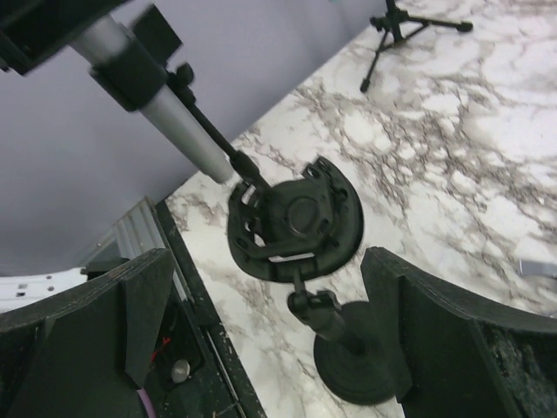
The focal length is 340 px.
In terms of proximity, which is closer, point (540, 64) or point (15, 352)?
point (15, 352)

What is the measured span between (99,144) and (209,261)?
0.291 metres

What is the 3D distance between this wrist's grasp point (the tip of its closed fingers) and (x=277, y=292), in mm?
333

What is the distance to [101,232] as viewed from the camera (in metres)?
0.708

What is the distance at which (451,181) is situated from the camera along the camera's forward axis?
0.439 meters

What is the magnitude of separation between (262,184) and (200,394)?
31.0 cm

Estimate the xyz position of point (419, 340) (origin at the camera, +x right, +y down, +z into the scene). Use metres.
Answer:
(0.037, 0.034, 0.090)

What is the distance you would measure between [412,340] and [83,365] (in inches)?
3.37

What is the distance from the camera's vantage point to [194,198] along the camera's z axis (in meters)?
0.648

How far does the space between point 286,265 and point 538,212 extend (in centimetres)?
30.8

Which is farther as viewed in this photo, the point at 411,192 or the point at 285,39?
the point at 285,39

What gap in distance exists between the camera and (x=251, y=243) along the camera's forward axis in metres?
0.249

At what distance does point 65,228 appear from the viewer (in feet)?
2.171

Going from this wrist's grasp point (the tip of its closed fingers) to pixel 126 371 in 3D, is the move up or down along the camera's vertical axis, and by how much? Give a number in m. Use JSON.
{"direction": "down", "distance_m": 0.030}

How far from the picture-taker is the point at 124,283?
103 millimetres

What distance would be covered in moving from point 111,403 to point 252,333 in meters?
0.374

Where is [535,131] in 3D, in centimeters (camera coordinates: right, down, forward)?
(31.8, -9.9, 42.2)

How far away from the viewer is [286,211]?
296mm

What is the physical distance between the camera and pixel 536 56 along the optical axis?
47.7 centimetres

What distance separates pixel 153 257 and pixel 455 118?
0.485m

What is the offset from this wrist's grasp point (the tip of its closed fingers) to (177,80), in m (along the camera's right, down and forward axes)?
(-0.074, -0.121, 0.116)

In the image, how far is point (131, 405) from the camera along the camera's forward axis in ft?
0.355

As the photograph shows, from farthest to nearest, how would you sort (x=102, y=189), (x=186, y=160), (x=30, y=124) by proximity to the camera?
1. (x=186, y=160)
2. (x=102, y=189)
3. (x=30, y=124)

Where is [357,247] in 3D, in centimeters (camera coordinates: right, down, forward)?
(5.4, 2.6, 24.2)

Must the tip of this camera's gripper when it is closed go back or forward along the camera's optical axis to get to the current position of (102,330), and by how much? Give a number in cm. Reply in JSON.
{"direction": "back", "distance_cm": 5.8}

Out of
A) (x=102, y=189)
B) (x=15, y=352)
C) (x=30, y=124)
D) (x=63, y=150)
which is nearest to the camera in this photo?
(x=15, y=352)

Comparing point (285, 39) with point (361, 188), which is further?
point (285, 39)
